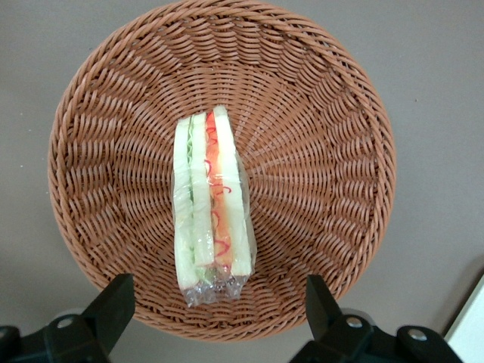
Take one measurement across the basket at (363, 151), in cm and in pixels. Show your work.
Actual span ≈ 28.9 cm
Opposite edges: (48, 170), (395, 170)
Apparent span = 395 − 48 = 347 px
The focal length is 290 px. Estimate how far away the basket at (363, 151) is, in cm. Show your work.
Distance from the camera = focal length × actual span ÷ apparent span = 290 × 28.9 ÷ 347 = 24.2 cm
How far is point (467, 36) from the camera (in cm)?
27.7
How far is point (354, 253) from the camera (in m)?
0.26
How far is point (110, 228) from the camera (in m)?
0.29
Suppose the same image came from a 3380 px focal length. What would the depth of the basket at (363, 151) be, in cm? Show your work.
Distance from the camera = focal length × actual span ÷ apparent span = 3380 × 28.9 ÷ 347 = 281.5 cm
